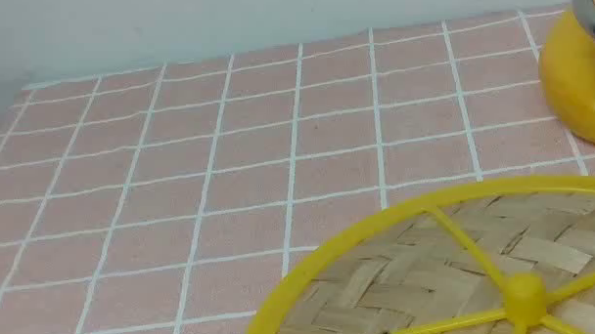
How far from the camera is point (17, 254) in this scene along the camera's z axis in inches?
17.42

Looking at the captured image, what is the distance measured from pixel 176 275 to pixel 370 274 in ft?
0.337

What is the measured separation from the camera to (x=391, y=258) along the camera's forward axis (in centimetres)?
35.4

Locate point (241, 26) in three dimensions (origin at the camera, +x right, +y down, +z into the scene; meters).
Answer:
(-0.037, -0.092, 0.578)

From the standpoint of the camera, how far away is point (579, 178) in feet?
1.259

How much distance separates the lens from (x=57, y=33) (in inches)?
23.26

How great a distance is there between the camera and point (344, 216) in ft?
1.362

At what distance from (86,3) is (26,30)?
4.8 centimetres

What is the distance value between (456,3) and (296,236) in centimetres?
22.4

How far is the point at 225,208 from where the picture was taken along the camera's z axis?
442mm

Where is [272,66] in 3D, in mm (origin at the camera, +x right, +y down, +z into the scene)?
(-16, -63, 556)

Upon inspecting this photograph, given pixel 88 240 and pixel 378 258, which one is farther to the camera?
pixel 88 240

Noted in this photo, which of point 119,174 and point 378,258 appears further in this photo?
point 119,174

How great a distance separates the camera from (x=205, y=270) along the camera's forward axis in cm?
40.4

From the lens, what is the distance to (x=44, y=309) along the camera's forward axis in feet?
1.323

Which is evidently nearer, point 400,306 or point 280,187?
point 400,306

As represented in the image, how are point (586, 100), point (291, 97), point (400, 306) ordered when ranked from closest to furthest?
point (400, 306), point (586, 100), point (291, 97)

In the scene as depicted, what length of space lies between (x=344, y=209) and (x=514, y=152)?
0.087 meters

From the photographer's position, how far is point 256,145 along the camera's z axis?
48.4 centimetres

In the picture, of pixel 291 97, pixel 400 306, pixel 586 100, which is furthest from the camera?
pixel 291 97

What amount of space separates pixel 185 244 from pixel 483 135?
159 millimetres

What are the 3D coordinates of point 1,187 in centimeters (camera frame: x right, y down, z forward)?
(-16.7, 1.2, 49.9)

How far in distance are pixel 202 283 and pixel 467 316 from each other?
13.5 cm
